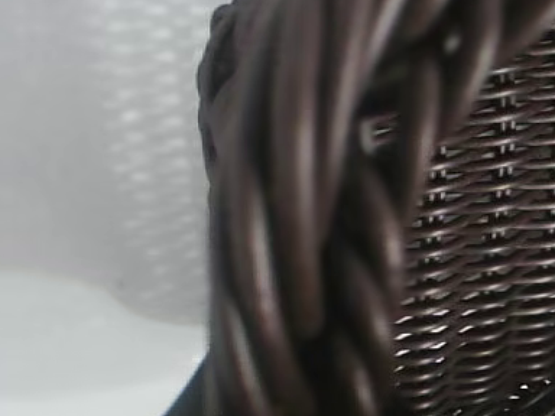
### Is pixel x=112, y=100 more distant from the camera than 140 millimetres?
yes

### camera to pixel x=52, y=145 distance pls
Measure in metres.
0.215 metres

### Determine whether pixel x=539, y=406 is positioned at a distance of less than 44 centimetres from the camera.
yes

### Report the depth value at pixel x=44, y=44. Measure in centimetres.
20.7 centimetres

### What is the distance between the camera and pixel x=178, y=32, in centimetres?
21.7 centimetres

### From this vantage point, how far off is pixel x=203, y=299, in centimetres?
24.3 centimetres

